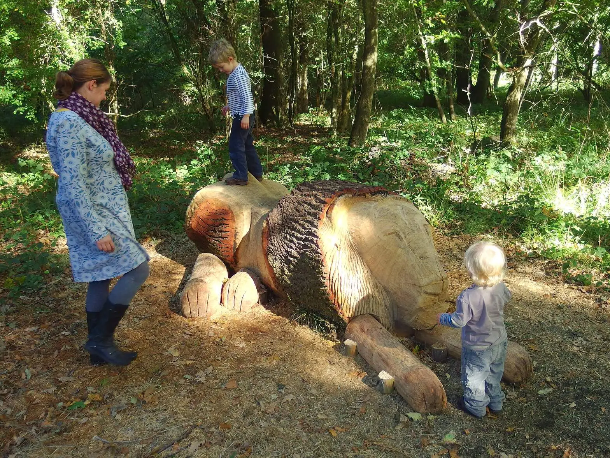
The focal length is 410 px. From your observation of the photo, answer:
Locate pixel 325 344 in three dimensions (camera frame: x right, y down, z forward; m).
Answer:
(0.15, 0.84, 3.01)

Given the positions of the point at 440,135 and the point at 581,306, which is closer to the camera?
the point at 581,306

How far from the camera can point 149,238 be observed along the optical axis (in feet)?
17.0

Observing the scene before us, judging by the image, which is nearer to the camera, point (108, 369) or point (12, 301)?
point (108, 369)

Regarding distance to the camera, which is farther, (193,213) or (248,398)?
(193,213)

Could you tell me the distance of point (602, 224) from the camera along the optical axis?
447 cm

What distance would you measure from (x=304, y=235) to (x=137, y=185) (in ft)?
14.1

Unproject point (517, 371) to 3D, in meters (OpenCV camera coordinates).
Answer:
(1.30, 0.87, 2.54)

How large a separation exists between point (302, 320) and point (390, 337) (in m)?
0.81

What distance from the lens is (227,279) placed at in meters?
3.90

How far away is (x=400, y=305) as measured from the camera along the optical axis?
9.30 feet

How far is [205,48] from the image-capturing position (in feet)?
30.2

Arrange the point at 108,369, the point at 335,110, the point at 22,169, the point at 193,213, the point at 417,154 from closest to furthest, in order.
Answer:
1. the point at 108,369
2. the point at 193,213
3. the point at 417,154
4. the point at 22,169
5. the point at 335,110

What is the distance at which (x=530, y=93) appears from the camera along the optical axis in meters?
13.4

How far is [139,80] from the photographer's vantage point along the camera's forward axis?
13.6 meters

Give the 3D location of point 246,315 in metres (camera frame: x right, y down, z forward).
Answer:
(-0.49, 0.72, 3.45)

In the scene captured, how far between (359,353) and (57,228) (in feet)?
14.5

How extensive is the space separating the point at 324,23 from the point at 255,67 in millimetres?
3022

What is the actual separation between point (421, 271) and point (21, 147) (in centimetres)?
1105

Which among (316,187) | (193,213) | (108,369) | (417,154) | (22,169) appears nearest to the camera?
(108,369)

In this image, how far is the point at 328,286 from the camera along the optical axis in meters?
2.90

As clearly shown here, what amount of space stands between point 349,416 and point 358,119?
6401 mm

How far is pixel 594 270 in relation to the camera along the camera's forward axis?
3957mm
